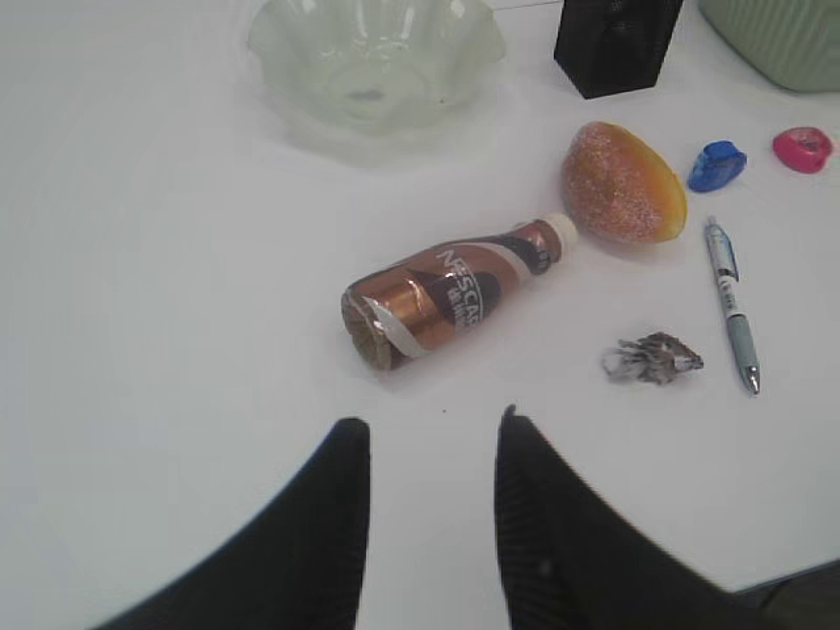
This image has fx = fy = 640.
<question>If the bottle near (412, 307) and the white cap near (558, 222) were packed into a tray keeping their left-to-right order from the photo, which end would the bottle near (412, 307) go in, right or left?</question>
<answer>left</answer>
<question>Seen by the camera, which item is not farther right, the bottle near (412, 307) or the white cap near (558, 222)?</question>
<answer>the bottle</answer>
